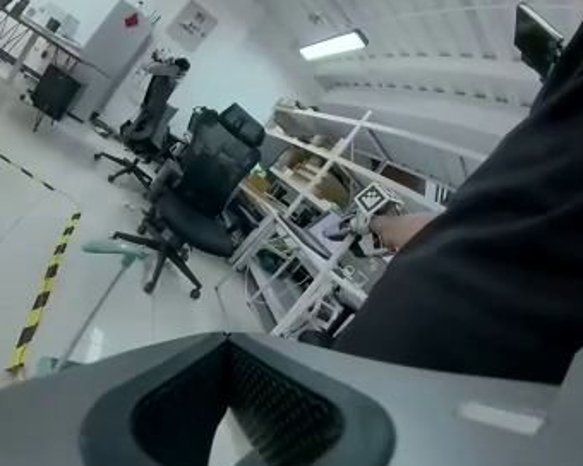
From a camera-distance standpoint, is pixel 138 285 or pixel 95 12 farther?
pixel 95 12

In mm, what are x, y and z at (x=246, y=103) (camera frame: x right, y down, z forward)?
(-617, -1949, 3572)

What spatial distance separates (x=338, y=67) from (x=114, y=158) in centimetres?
330.3

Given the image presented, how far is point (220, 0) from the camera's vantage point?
8.829 ft

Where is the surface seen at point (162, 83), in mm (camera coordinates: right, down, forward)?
(-1052, -1294, 1798)

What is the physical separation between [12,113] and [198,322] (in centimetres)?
233.9

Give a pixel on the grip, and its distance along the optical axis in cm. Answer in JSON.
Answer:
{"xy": [119, 250], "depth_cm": 34.4}

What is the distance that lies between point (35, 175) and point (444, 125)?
11.900ft

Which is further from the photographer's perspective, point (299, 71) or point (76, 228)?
point (299, 71)

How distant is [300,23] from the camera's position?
10.005 ft

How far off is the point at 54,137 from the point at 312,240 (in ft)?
7.74

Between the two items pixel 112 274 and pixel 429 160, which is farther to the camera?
pixel 429 160

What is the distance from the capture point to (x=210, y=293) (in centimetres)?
180.2

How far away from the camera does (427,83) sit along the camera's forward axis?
2675 millimetres

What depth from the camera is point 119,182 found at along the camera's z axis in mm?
1988

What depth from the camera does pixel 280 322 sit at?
1332 mm

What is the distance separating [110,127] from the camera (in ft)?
8.87

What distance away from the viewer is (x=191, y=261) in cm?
196.3
